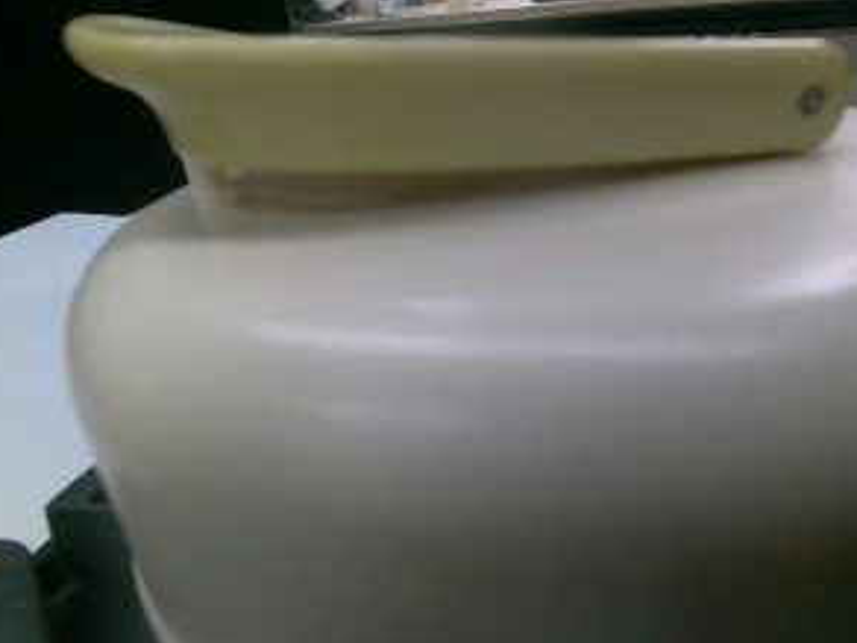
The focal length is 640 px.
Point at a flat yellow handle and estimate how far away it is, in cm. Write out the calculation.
Pixel: (473, 92)
Edge pixels: (454, 167), (458, 38)
Size in pixels = √((458 − 454)² + (167 − 38)²) = 129 px
Physical size ≈ 1.2 cm
Distance from the camera = focal length × physical size ÷ size in pixels = 640 × 1.2 ÷ 129 = 6.0 cm
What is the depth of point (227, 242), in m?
0.07
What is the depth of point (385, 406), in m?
0.05
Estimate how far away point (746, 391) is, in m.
0.05
